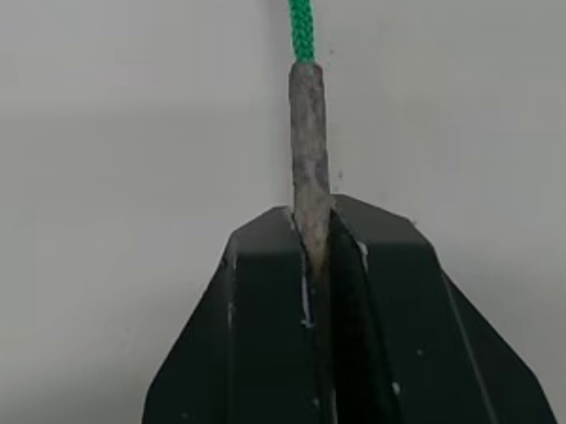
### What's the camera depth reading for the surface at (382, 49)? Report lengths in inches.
about 4.5 inches

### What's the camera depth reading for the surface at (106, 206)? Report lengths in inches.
about 4.1 inches

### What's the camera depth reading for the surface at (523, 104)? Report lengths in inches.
about 4.5 inches

